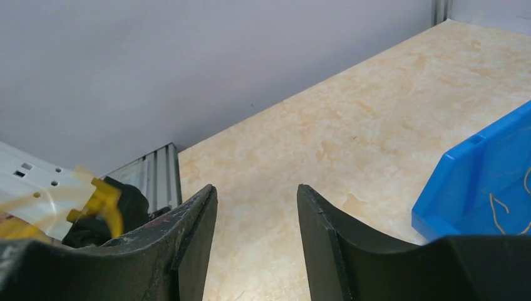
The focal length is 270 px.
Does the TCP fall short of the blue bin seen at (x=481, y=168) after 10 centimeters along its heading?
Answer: no
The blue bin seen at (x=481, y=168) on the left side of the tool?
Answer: no
